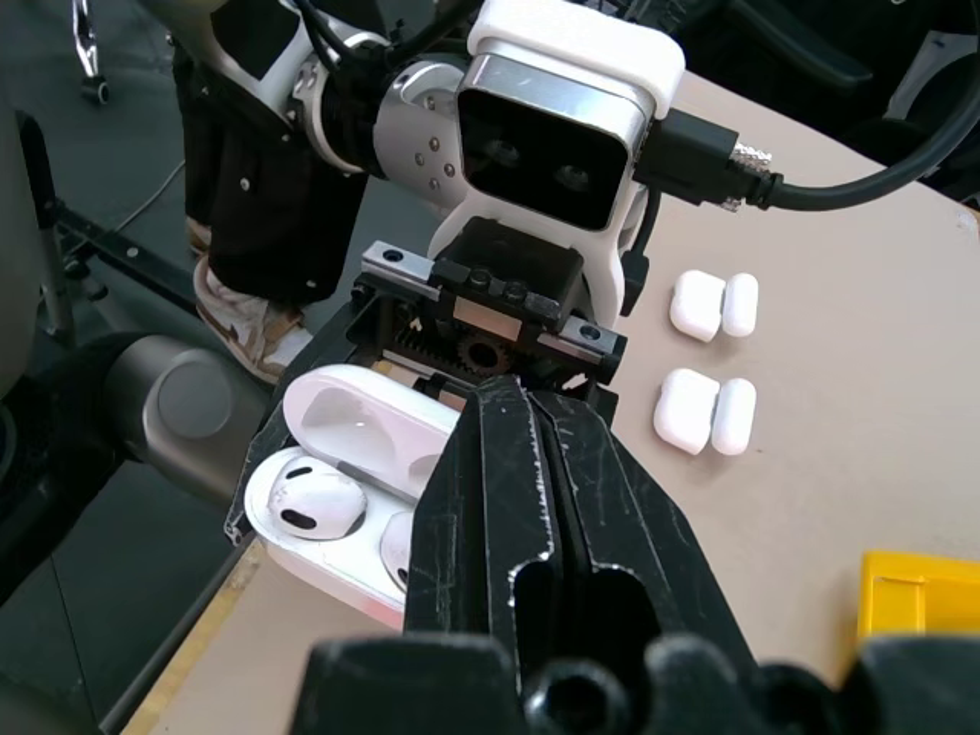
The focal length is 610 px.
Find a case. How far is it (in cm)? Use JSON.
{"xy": [346, 460], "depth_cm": 11.3}
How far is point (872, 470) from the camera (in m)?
0.381
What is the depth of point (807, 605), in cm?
32.2
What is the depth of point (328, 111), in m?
0.278
